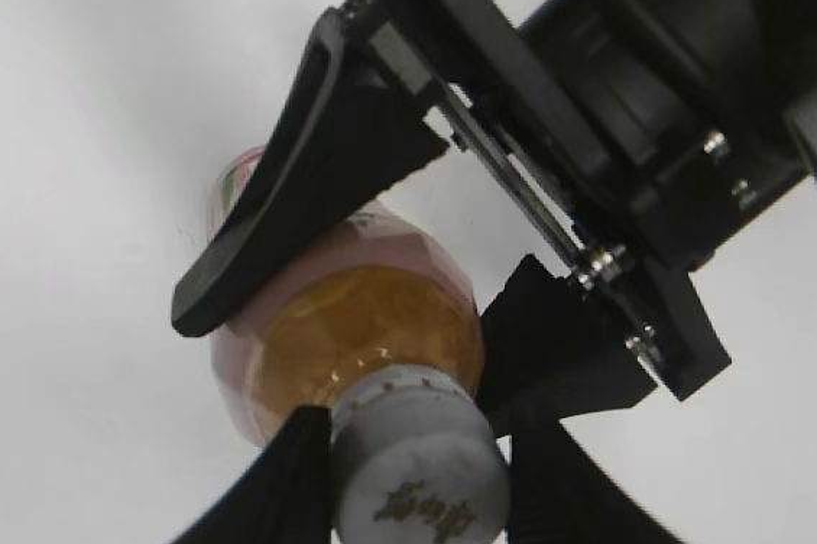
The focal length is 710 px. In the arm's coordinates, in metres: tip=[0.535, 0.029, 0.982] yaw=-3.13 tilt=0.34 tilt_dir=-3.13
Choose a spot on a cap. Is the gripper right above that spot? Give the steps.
Cap: at (420, 492)
Going straight down, the gripper lands at: (422, 462)
Gap right in the picture ≈ -0.004 m
Gap up in the picture ≈ 0.001 m
Picture right, in the arm's axes = (cos(yaw), sin(yaw)) = (cos(-3.13), sin(-3.13)) = (-1.000, -0.012)
Picture up, in the arm's axes = (-sin(yaw), cos(yaw)) = (0.012, -1.000)
Move = gap right × picture right + gap up × picture up = -0.004 × (-1.000, -0.012) + 0.001 × (0.012, -1.000) = (0.004, -0.001) m
Goal = tip + move = (0.535, 0.029) + (0.004, -0.001) = (0.539, 0.028) m
Distance to move = √(0.004² + (-0.001)²) = 0.004 m
Lined up (within 0.02 m)? 0.004 < 0.02, so yes
